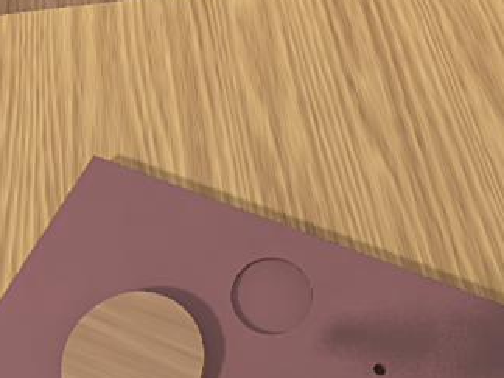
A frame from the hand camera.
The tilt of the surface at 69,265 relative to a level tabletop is 0°.
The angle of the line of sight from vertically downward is 30°.
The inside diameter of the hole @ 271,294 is 3.3 cm.
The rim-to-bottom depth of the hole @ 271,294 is 0.3 cm.
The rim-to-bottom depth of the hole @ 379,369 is 0.7 cm.
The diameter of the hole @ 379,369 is 0.5 cm.
